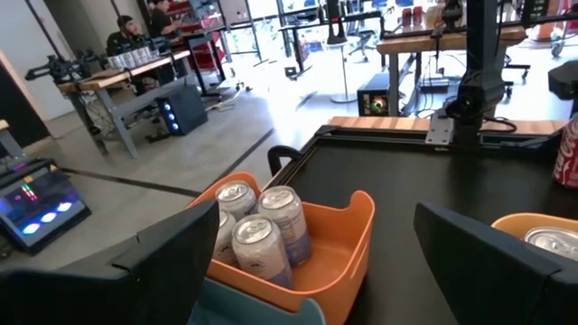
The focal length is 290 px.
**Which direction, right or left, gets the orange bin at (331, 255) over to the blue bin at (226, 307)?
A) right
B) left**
B

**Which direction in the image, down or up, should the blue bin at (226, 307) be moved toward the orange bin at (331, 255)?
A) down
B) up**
B

